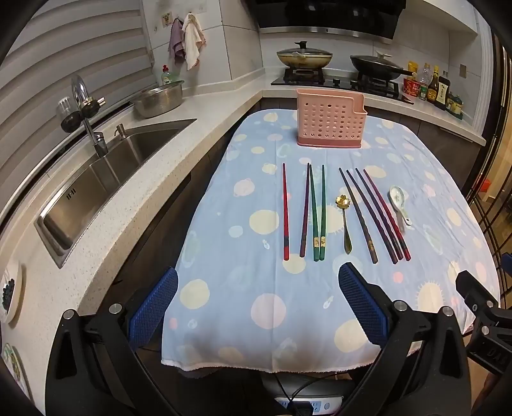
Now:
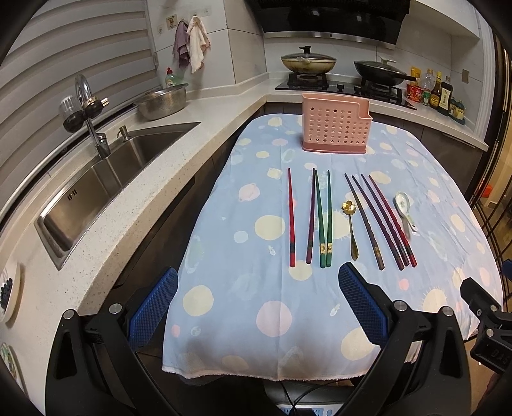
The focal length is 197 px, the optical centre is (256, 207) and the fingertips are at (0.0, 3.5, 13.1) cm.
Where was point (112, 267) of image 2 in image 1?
[112, 263]
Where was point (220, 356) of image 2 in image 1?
[217, 348]
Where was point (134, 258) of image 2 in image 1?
[133, 253]
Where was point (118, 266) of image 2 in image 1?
[117, 262]
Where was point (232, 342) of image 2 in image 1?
[227, 334]
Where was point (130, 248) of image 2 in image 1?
[129, 244]
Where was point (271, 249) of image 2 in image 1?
[265, 243]
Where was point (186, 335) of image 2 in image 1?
[183, 328]
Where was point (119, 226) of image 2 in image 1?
[118, 223]
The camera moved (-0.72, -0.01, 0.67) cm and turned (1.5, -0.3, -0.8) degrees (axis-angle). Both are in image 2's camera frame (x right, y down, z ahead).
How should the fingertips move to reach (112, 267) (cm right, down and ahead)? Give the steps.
In image 1: (112, 263)
Lens distortion: too large to triangulate
Estimated depth ≈ 23.4 cm
Right of the camera ≈ -22.1 cm
Down from the camera ≈ 9.2 cm
Offset = (right, down, depth) - fingertips = (-22.1, 9.2, 23.4) - (0.0, 3.5, 13.1) = (-22.1, 5.7, 10.3) cm
If I closed now, would that point be between the fingertips? no
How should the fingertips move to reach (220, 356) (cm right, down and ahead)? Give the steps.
In image 1: (217, 348)
Lens distortion: too large to triangulate
Estimated depth ≈ 18.9 cm
Right of the camera ≈ -4.4 cm
Down from the camera ≈ 18.5 cm
Offset = (right, down, depth) - fingertips = (-4.4, 18.5, 18.9) - (0.0, 3.5, 13.1) = (-4.4, 15.0, 5.8) cm
If I closed now, would that point be between the fingertips? no
